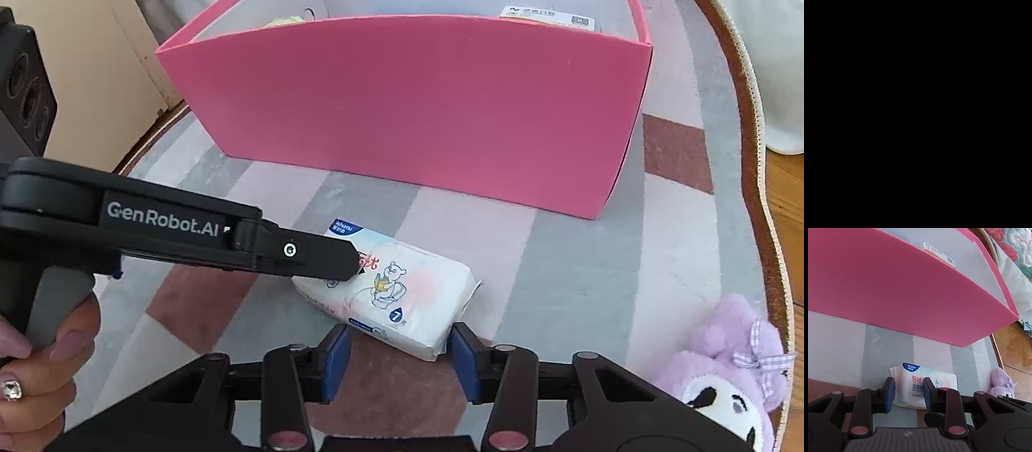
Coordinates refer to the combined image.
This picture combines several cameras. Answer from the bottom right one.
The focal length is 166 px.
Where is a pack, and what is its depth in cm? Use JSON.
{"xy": [916, 386], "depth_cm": 14.8}
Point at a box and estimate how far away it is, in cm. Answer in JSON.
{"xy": [870, 279], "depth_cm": 12.1}
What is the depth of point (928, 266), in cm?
11.0
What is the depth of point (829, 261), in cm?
9.8
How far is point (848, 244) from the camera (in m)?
0.088
